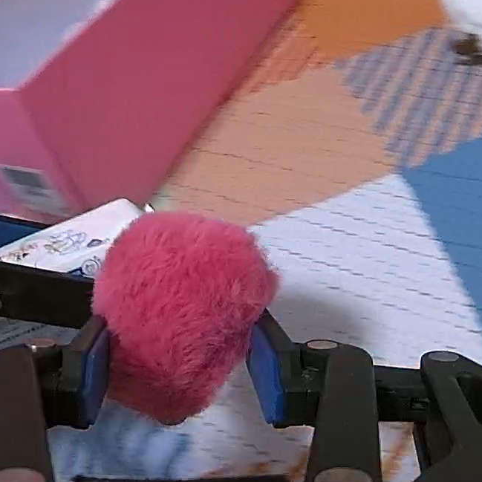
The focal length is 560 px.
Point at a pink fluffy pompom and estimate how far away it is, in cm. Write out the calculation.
Pixel: (181, 288)
Endpoints: (127, 405), (216, 220)
Span in the image = √((216 − 127)² + (405 − 220)²) = 205 px
True span ≈ 5.3 cm
Depth = focal length × true span / span in the image = 560 × 5.3 / 205 = 14.5 cm
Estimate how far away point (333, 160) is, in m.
0.295
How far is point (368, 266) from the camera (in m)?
0.238
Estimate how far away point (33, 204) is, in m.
0.327
